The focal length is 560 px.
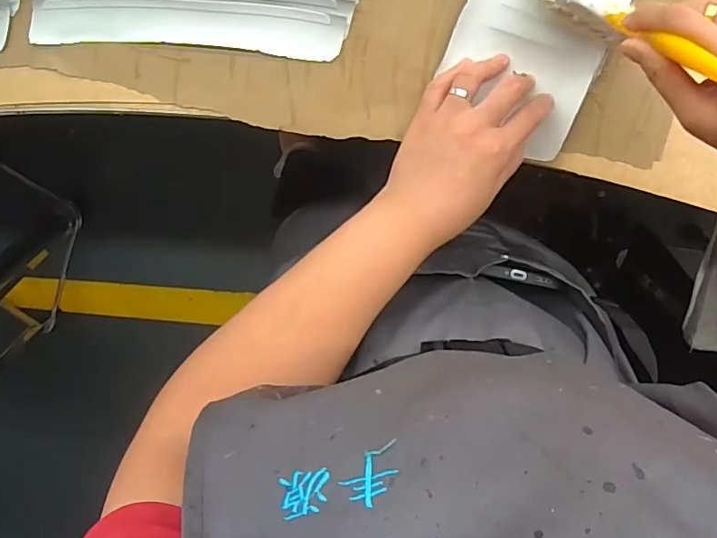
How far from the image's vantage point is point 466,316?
1.188ft

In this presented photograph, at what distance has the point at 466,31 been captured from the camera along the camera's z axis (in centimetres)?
35.2

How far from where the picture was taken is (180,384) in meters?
0.285

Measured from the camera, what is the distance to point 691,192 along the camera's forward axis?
38.2 cm

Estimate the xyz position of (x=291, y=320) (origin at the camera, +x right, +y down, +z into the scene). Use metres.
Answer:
(-0.038, 0.027, 0.308)

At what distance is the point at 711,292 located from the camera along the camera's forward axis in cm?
62.5

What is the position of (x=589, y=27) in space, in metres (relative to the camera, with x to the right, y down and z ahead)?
(0.145, -0.173, 0.340)

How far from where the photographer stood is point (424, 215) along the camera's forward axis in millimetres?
339

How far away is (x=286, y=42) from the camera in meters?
0.363

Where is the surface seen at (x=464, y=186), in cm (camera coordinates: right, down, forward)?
(6.4, -5.1, 33.9)

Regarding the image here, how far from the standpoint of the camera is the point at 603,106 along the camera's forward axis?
1.234 ft

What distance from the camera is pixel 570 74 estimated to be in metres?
0.362
